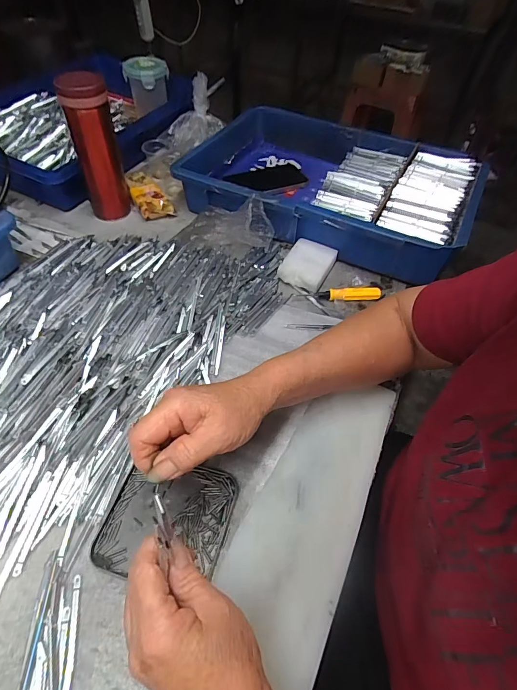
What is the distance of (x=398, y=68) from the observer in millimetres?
1237

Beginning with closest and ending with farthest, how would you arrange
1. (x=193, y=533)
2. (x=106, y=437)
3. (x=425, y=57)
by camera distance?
(x=193, y=533) → (x=106, y=437) → (x=425, y=57)

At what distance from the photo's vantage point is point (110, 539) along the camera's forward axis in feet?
1.05

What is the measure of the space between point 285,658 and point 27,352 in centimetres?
34.7

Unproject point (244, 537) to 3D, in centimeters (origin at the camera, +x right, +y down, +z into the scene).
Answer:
(-1.2, 16.2, 32.0)

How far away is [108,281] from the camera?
45.1 centimetres

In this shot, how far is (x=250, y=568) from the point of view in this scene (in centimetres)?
30.6

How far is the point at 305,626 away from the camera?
28.2cm

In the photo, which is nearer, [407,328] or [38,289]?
[407,328]

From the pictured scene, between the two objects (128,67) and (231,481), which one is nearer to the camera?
(231,481)

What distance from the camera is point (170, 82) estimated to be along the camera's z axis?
2.409 feet

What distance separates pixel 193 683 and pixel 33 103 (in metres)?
0.85

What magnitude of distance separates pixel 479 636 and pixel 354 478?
0.15m

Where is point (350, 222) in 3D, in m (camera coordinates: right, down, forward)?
(0.117, -0.156, 0.487)

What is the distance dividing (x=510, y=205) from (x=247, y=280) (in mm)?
1287

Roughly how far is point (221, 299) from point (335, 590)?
0.32 m

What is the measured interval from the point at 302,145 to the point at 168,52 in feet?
4.79

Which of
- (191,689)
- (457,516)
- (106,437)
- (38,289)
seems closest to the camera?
(191,689)

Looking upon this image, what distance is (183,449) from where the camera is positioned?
25.5 cm

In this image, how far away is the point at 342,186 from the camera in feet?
1.88

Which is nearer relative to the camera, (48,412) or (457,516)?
(457,516)

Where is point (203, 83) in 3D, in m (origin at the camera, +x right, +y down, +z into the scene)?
(-0.096, -0.458, 0.671)

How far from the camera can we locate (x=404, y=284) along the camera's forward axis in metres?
0.52
